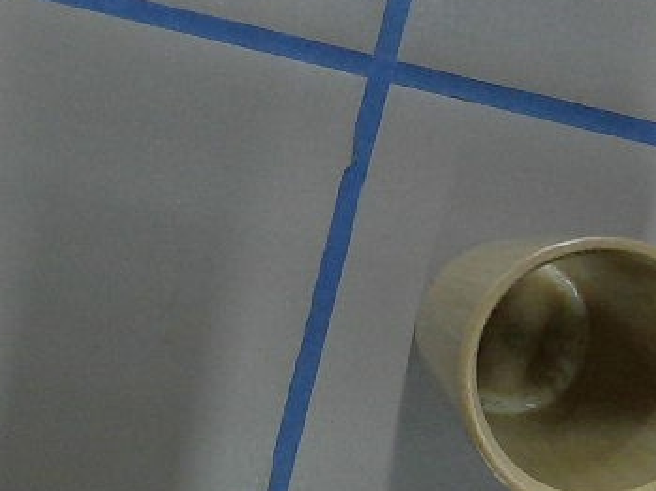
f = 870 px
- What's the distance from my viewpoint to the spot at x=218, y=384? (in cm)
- Roughly 38.0 centimetres from the viewpoint.
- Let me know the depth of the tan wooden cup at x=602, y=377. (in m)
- Somewhere near 0.360 metres.
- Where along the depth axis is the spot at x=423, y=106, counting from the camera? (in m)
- The camera is 0.379 metres from the spot at x=423, y=106.
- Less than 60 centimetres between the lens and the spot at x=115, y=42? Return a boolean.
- true
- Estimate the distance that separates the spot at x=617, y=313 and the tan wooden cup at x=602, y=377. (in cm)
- Straight line: 2.7 centimetres.
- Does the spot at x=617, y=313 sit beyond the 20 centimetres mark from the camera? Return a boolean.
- true
